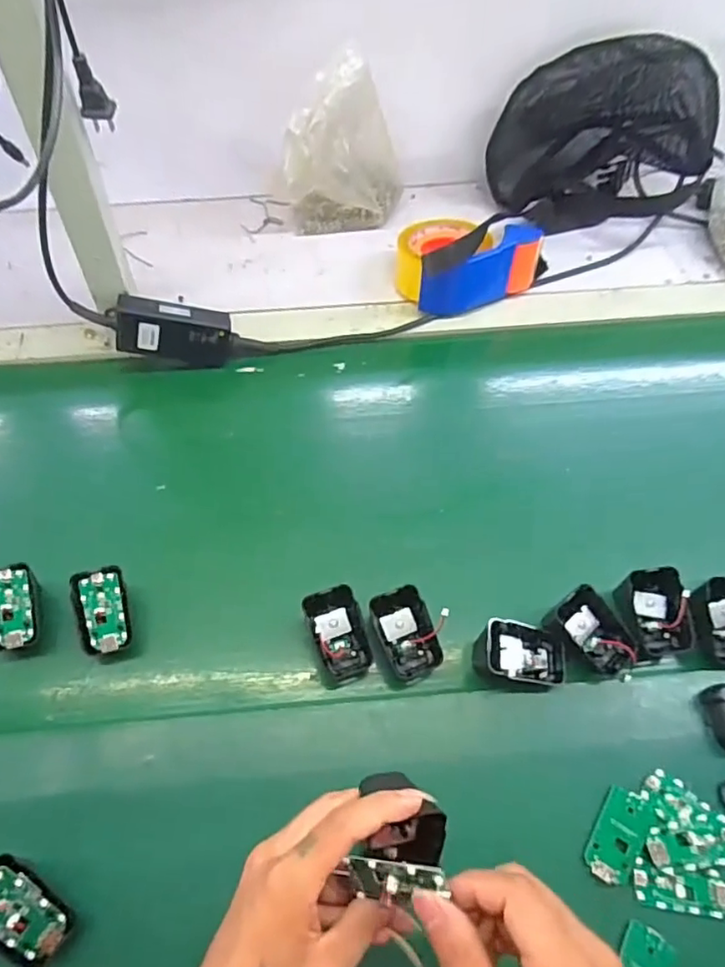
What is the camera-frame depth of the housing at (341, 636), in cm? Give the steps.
Opposite edges: (323, 591), (353, 681)
Actual size parallel to the image plane: about 7.6 cm
Size in pixels = sqrt((353 - 323)^2 + (681 - 591)^2) = 95 px
Focal length: about 570 px
Distance = focal length * actual size / size in pixels = 570 * 7.6 / 95 = 45.6 cm
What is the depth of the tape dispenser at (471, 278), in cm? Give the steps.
Opposite edges: (394, 266), (540, 266)
Actual size parallel to the image plane: about 16.8 cm
Size in pixels = 540 - 394 = 146 px
Distance = focal length * actual size / size in pixels = 570 * 16.8 / 146 = 65.6 cm
